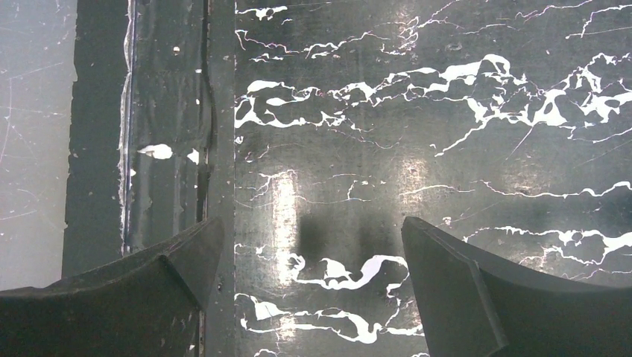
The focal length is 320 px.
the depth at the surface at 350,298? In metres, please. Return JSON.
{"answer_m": 0.240}
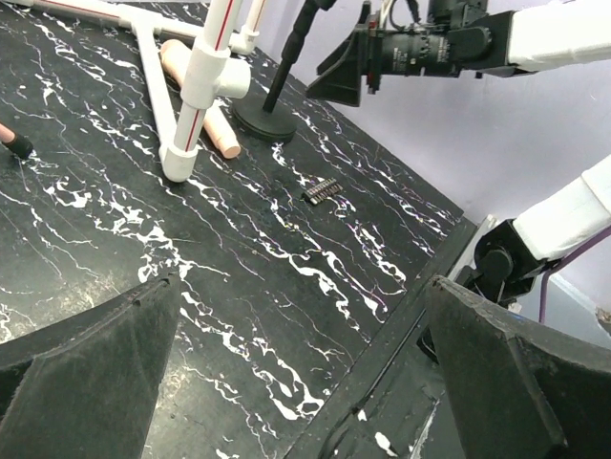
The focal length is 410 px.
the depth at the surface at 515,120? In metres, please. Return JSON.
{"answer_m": 0.669}
